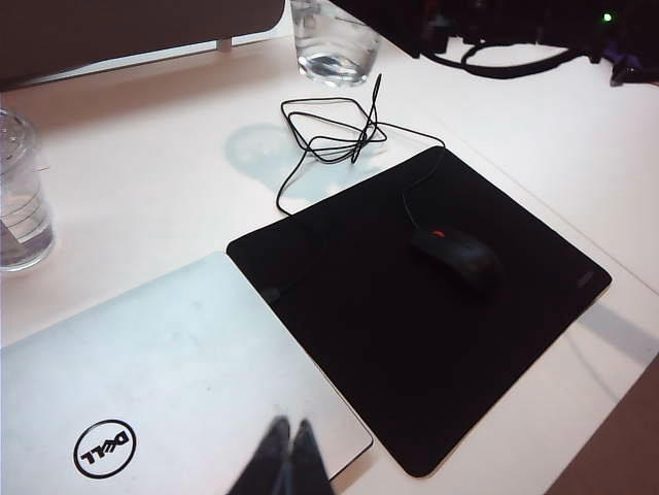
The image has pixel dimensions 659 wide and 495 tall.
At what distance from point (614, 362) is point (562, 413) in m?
0.098

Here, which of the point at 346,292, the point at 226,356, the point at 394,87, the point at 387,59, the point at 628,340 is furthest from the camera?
the point at 387,59

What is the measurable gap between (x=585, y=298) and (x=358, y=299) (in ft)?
0.881

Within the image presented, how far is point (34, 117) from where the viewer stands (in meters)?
0.567

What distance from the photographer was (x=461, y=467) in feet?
1.285

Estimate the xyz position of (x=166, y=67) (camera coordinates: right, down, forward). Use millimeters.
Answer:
(-250, -263, 683)

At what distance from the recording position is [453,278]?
1.691 ft

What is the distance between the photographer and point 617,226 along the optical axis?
0.638 meters

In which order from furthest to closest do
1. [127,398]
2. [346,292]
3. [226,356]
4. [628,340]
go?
[628,340] → [346,292] → [226,356] → [127,398]

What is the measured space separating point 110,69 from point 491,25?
1.788 feet

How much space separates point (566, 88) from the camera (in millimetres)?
879

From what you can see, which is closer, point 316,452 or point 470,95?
point 316,452

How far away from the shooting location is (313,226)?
53.0cm

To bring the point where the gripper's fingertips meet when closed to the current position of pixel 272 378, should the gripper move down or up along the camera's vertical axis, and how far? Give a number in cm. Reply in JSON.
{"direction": "down", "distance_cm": 7.1}

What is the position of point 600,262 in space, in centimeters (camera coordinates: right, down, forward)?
(32.7, 1.7, 58.5)

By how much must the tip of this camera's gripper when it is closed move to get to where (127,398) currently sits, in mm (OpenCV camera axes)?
(-152, 77, 265)

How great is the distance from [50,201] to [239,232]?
195 millimetres

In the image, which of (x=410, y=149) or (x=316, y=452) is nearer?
(x=316, y=452)

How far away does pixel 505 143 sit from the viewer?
719 mm

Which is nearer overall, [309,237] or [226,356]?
[226,356]

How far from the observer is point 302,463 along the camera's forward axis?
0.355 metres

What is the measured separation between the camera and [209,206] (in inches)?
20.70

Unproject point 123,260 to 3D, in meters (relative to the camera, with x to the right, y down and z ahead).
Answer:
(-0.211, 0.011, 0.460)

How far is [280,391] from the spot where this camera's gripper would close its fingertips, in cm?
30.4

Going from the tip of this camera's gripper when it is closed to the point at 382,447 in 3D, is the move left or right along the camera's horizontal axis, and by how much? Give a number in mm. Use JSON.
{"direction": "right", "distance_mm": 46}

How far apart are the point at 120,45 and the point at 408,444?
0.606 meters

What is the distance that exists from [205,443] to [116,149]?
374 mm
